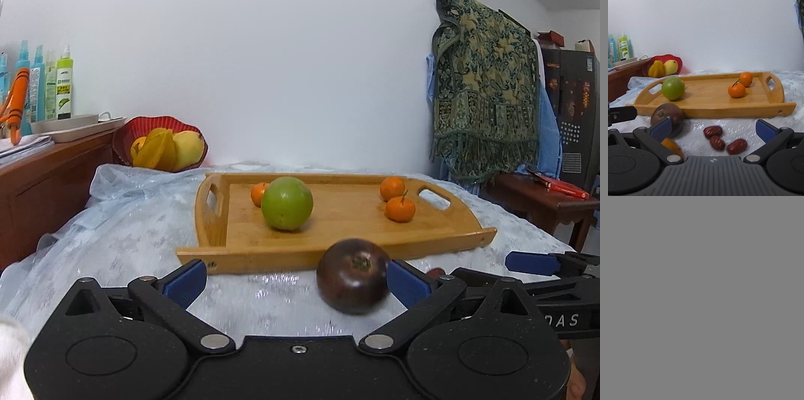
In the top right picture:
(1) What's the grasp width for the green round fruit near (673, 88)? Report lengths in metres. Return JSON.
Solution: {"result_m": 0.060}
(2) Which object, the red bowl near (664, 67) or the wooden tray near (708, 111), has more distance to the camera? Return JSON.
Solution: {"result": "red bowl"}
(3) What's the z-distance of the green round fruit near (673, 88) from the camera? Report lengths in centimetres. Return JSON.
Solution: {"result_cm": 31.6}
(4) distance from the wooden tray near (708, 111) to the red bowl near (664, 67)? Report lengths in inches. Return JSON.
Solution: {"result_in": 18.1}
